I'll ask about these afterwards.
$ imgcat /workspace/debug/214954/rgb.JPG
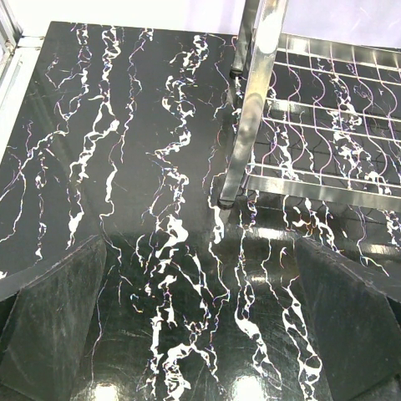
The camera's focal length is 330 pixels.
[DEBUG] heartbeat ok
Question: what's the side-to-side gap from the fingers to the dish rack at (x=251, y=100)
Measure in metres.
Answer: Looks like 0.042 metres to the right.

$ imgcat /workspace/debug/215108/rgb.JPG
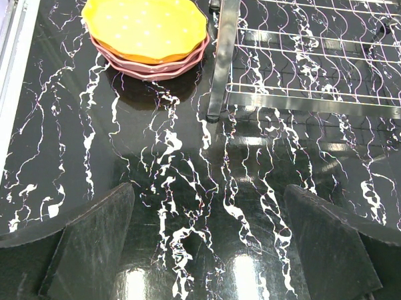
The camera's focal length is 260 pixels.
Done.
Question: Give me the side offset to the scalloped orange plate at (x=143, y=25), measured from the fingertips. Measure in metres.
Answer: That's 0.118 metres to the left.

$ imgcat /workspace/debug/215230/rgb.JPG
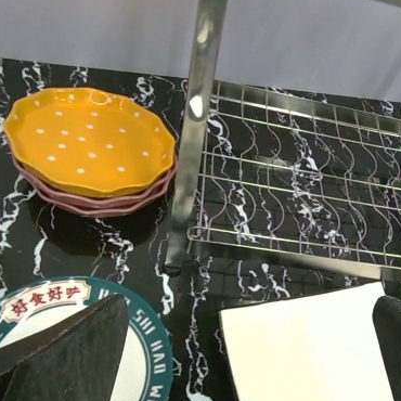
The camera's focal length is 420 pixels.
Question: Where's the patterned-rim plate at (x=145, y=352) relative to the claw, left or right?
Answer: My answer: left.

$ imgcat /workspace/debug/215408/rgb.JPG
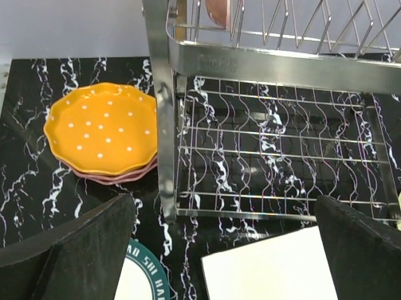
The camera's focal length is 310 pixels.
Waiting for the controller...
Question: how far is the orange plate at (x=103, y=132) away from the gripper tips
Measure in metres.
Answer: It measures 0.441 metres.

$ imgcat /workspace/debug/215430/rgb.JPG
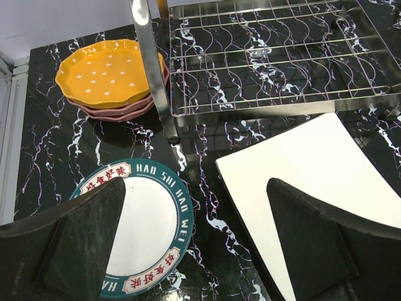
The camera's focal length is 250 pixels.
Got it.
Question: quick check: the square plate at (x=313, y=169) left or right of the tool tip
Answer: The square plate at (x=313, y=169)? right.

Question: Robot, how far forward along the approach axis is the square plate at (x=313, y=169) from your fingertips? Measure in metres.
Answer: About 0.133 metres, forward only.

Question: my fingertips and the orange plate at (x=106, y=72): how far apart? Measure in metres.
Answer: That's about 0.405 metres.

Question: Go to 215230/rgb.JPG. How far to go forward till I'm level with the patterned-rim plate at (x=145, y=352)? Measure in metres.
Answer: 0.124 metres in the pointing direction.

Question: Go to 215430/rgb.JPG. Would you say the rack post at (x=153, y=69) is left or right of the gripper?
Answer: The answer is left.

